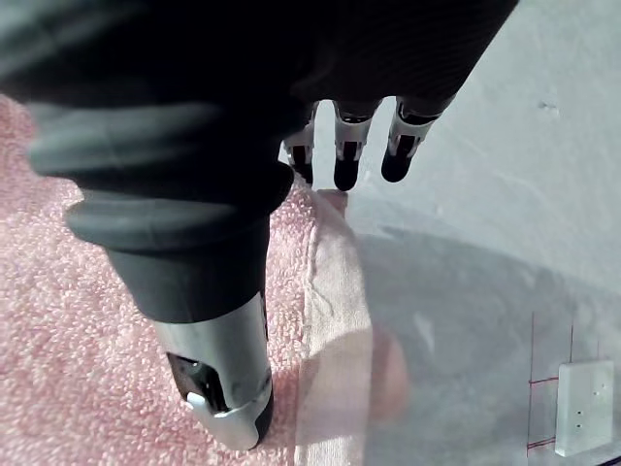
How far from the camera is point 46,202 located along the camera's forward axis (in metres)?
0.13

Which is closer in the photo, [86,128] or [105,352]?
[86,128]

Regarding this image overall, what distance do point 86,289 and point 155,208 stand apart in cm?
10.0

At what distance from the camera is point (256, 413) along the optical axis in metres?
0.08

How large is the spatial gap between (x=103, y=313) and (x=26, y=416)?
4.1 cm

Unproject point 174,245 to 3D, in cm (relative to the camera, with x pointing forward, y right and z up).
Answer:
(5.2, -2.3, 0.0)

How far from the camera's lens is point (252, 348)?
2.69 inches

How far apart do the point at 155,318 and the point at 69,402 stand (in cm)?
8.1

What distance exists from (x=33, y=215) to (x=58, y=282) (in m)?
0.04

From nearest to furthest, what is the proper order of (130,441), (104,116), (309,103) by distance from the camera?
(104,116)
(309,103)
(130,441)

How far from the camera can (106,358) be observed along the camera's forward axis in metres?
0.11

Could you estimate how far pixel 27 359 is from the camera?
10.7 cm

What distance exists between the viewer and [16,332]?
10.9 cm

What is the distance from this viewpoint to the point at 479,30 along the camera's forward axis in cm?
6.2

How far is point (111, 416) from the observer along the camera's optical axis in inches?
4.19

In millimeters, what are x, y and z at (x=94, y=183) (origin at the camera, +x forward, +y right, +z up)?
(49, -35, 10)

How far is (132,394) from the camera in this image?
0.360ft

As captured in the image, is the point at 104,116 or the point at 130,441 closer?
the point at 104,116

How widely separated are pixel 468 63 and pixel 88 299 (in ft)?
0.51

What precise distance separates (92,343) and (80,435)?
32 mm

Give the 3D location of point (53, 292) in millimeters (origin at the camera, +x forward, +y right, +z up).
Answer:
(118, -101, -20)

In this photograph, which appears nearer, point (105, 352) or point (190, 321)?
point (190, 321)

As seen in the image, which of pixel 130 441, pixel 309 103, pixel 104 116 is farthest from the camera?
pixel 130 441
